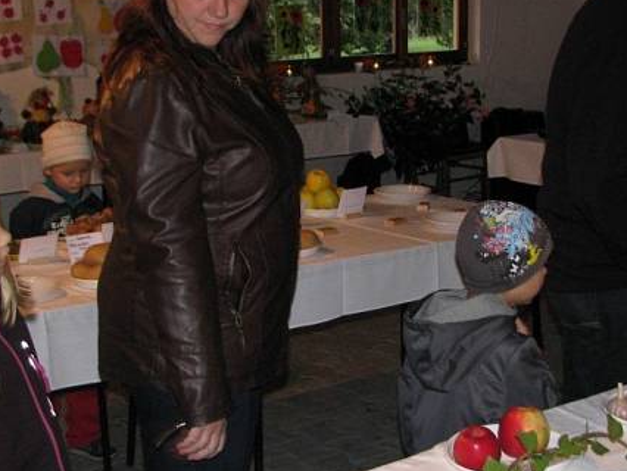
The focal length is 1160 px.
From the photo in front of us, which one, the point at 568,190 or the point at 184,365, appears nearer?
the point at 184,365

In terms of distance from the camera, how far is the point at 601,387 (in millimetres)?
2476

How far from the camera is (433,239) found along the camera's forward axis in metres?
3.75

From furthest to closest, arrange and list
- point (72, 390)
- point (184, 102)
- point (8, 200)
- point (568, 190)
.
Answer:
point (8, 200)
point (72, 390)
point (568, 190)
point (184, 102)

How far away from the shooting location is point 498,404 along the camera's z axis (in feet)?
6.78

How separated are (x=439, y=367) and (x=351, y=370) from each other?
2.68m

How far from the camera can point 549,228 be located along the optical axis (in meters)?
2.48

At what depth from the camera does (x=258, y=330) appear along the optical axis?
1.94 m

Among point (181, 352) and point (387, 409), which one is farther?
point (387, 409)

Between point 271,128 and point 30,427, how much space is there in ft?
1.98

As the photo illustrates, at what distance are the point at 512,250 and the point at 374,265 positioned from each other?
1464mm

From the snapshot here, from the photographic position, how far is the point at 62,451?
1850 mm

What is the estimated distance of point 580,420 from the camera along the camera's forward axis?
2.06 metres

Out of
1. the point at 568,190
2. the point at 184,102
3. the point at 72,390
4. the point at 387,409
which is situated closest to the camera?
the point at 184,102

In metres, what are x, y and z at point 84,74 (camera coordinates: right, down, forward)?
(-1.45, -1.02, 7.43)

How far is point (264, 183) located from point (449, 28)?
7543 millimetres

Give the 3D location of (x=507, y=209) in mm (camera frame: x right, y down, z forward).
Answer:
(359, -48, 2148)

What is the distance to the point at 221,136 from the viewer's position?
1.82m

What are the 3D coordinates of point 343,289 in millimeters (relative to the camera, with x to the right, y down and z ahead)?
(92, 163, 3516)

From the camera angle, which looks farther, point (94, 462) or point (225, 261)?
point (94, 462)

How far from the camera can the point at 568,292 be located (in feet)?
8.06

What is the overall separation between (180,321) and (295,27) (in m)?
6.66

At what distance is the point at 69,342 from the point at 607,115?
1491 mm
